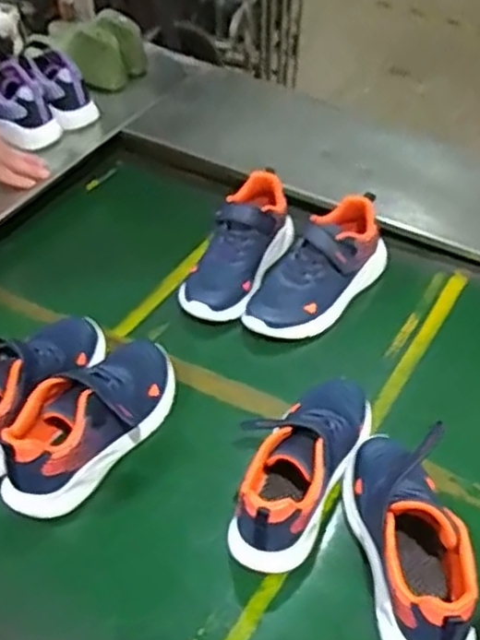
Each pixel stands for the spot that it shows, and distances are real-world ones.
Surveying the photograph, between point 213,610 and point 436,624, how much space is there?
21.3cm

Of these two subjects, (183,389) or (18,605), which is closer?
(18,605)

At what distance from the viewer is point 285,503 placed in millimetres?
595

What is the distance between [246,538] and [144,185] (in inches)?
27.26

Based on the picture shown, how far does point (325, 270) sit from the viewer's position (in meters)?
0.90

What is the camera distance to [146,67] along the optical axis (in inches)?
52.08

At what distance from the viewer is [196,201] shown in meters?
1.12

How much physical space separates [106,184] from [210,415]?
0.52m

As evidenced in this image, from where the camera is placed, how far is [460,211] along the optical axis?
3.924 feet

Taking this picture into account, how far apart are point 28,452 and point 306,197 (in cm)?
57.5

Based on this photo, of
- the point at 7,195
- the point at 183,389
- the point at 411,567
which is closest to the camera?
the point at 411,567

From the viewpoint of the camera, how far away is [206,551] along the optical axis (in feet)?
2.21

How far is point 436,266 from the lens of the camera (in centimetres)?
99.6

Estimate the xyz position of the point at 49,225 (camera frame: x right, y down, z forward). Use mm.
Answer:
(-279, -125, 1096)

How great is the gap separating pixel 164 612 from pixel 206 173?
2.432 ft

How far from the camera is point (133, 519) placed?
0.71 meters

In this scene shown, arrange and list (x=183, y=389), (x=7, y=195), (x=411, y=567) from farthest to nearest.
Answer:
(x=7, y=195), (x=183, y=389), (x=411, y=567)

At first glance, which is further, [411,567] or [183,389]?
[183,389]

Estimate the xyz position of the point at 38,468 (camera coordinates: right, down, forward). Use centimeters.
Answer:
(-19.4, 14.7, 66.0)

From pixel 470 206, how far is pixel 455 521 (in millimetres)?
743

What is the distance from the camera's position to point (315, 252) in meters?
0.91

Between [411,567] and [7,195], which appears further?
[7,195]

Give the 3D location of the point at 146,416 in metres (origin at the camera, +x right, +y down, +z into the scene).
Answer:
(-0.105, 0.114, 0.774)
